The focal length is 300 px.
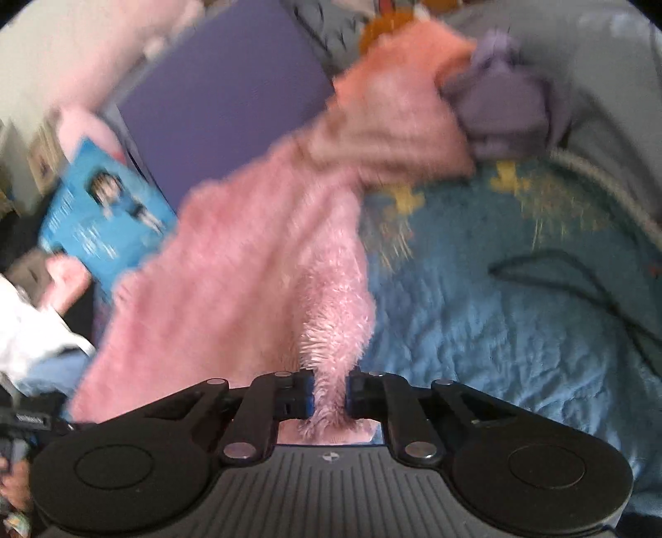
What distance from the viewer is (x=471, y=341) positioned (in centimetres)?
17.8

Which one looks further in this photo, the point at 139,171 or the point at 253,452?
the point at 139,171

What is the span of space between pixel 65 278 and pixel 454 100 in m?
0.870

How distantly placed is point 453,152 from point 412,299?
177mm

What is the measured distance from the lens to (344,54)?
52.0cm

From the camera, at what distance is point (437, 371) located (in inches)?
6.96

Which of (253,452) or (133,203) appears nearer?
(253,452)

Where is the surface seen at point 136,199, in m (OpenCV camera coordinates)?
(-0.502, -0.234, 0.662)

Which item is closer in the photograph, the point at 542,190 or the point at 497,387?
the point at 497,387

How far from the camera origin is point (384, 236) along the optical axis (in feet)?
0.924

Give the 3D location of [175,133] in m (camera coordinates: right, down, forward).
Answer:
(-0.367, -0.372, 0.598)

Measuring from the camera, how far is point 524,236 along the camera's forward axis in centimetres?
20.5

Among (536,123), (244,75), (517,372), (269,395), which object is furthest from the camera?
(244,75)

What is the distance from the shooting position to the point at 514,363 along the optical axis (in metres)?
0.154

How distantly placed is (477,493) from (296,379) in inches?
2.70

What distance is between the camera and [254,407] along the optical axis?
7.3 centimetres

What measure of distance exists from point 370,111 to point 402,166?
0.071m

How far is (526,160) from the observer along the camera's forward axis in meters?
0.249

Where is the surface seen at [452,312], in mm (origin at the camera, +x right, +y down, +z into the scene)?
(85, 16, 198)

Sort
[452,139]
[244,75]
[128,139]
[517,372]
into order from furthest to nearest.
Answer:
[128,139] > [244,75] > [452,139] > [517,372]

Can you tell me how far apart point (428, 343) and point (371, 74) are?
399 millimetres

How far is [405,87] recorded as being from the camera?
0.964 ft
